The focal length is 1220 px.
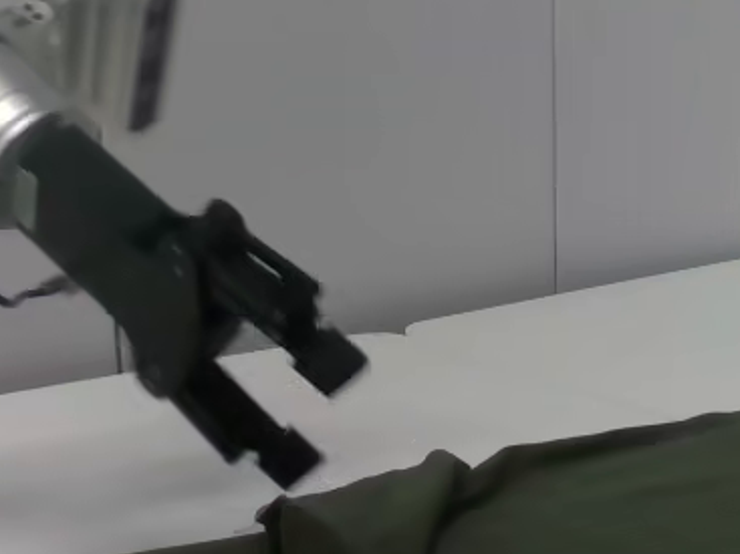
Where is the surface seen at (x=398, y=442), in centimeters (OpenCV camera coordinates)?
(1.6, 9.1, 67.4)

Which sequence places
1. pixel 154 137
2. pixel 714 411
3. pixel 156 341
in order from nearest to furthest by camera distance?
pixel 156 341
pixel 714 411
pixel 154 137

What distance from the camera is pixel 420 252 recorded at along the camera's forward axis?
1.003 m

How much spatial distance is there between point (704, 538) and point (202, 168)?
49.7cm

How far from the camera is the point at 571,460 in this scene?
621 mm

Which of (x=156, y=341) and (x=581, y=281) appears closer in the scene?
(x=156, y=341)

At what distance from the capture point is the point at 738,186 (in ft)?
3.777

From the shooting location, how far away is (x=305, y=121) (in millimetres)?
932

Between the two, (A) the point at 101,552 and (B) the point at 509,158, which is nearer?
(A) the point at 101,552

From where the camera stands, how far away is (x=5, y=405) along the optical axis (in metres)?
0.776

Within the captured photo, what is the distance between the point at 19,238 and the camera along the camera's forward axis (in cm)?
84.2

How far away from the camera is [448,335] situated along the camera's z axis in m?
0.916

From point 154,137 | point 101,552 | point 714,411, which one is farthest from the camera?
point 154,137

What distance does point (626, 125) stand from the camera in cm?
108.0

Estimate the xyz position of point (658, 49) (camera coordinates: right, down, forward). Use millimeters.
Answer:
(248, -197, 1080)

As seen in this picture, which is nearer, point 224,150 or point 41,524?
point 41,524

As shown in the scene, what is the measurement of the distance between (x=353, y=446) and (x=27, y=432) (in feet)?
0.657

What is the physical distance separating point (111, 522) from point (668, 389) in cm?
35.4

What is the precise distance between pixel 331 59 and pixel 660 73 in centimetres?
31.9

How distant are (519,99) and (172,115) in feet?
0.996

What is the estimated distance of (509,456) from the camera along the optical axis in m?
0.612

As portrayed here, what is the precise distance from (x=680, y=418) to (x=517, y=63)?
1.349 ft

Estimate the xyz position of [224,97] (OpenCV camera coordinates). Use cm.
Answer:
(-10.7, -13.3, 89.8)
